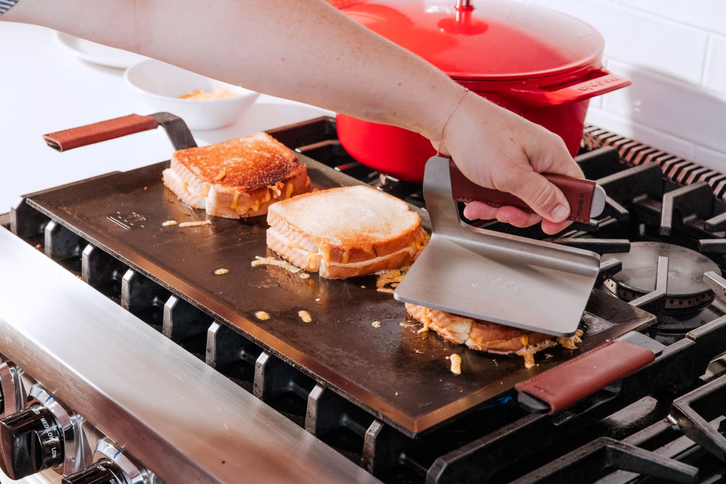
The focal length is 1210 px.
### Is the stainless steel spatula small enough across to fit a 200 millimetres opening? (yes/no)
yes

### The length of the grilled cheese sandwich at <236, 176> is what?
Roughly 132 millimetres at its longest.

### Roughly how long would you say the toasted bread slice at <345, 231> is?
Somewhere around 133 millimetres.

